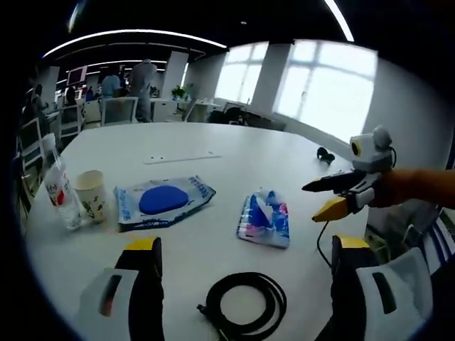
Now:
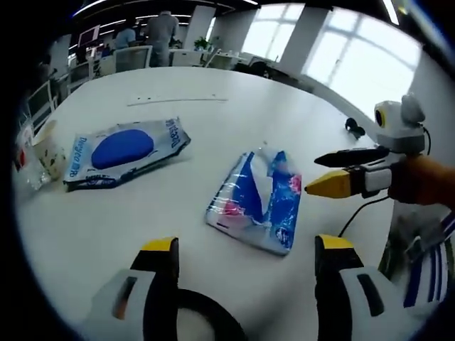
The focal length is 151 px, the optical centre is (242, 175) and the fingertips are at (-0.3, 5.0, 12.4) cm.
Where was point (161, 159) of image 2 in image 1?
[198, 206]
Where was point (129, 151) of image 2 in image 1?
[171, 202]
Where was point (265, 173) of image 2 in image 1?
[265, 205]
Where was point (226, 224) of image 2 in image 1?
[251, 234]
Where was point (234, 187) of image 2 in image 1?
[248, 216]
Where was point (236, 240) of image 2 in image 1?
[257, 244]
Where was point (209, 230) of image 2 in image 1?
[240, 241]
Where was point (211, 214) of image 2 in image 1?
[240, 233]
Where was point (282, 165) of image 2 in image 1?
[273, 199]
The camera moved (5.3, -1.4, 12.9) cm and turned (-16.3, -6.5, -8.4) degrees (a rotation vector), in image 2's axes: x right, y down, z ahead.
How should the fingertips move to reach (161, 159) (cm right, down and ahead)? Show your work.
Same point in image 1: (198, 206)
Lens distortion: too large to triangulate
Depth by eye ~ 18.3 cm
Right of the camera ~ -11.0 cm
Down from the camera ~ -2.2 cm
From the fingertips = (right, down, depth) - fingertips = (-11.0, -2.2, 18.3) - (-0.3, 5.0, 12.4) = (-10.7, -7.2, 5.9) cm
Between the fingers? no
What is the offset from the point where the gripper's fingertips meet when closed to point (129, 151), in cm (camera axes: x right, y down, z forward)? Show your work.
Same point in image 1: (171, 202)
Lens distortion: too large to triangulate
Depth by eye ~ 17.2 cm
Right of the camera ~ -16.3 cm
Down from the camera ~ -3.4 cm
From the fingertips = (right, down, depth) - fingertips = (-16.3, -3.4, 17.2) - (-0.3, 5.0, 12.4) = (-16.0, -8.4, 4.8) cm
Between the fingers? no
